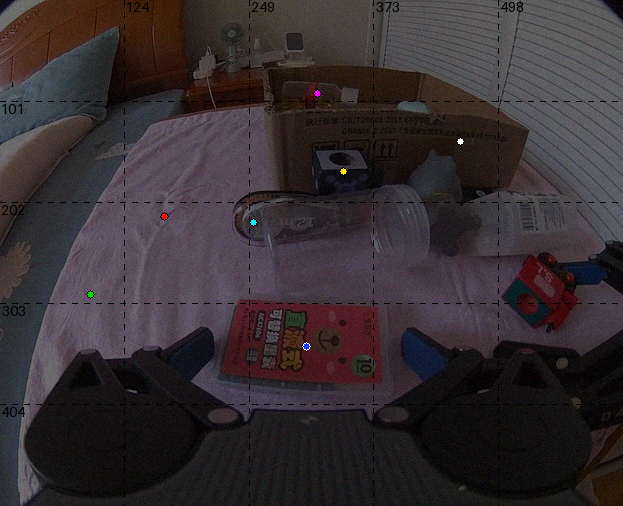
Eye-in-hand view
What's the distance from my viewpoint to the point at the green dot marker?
Roughly 0.166 m.

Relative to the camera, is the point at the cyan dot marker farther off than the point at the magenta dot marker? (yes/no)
No.

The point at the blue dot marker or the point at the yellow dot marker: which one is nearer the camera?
The point at the blue dot marker.

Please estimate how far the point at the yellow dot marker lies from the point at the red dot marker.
Roughly 0.148 m.

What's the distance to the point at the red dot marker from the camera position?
Roughly 0.217 m.

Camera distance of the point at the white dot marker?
Roughly 0.205 m.

